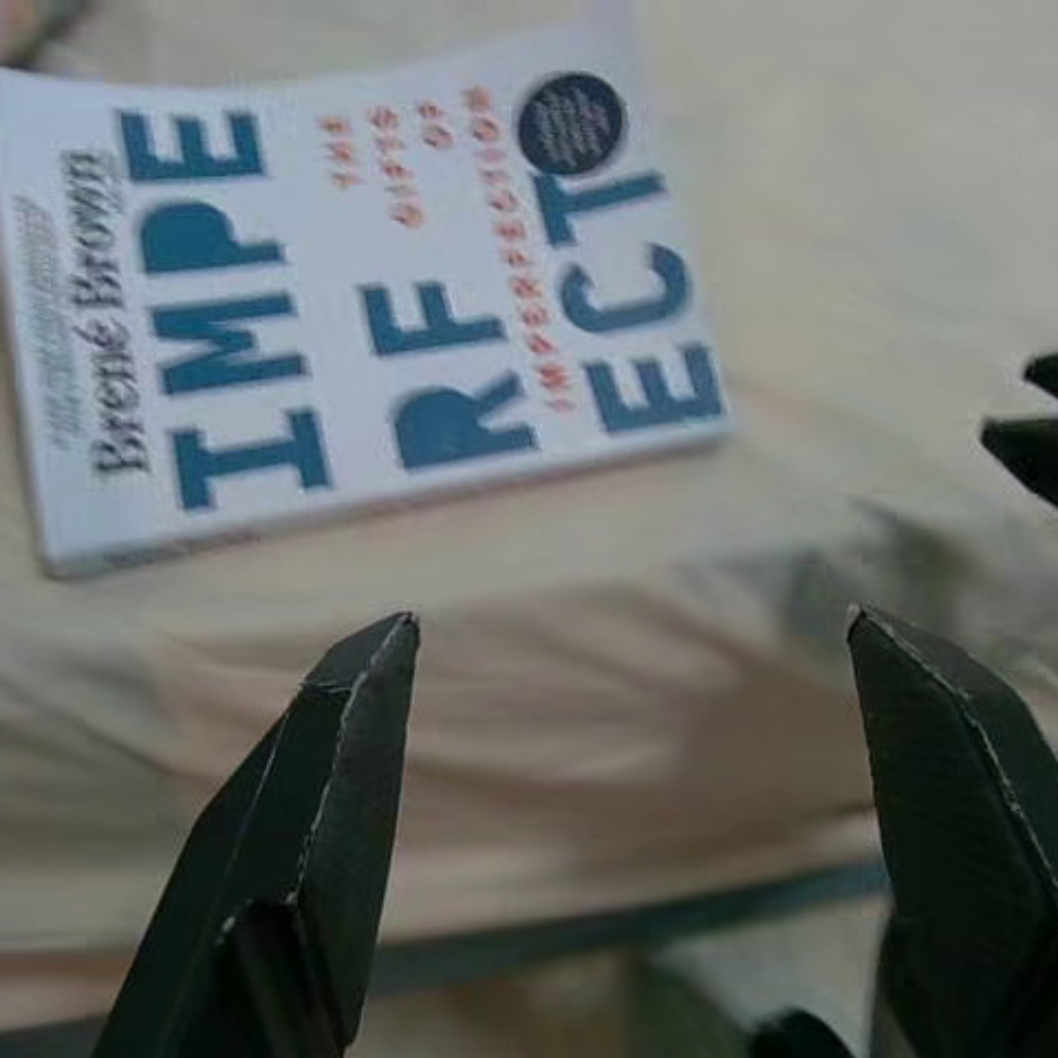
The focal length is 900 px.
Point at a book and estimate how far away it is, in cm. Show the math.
Location: (316, 298)
Edge pixels: (7, 324), (681, 229)
Apparent size = sqrt((681 - 7)^2 + (324 - 229)^2) = 681 px
True size: about 19.1 cm
Depth = focal length * true size / apparent size = 900 * 19.1 / 681 = 25.2 cm
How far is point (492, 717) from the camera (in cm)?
24.7
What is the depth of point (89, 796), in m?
0.23
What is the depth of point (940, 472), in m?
0.28
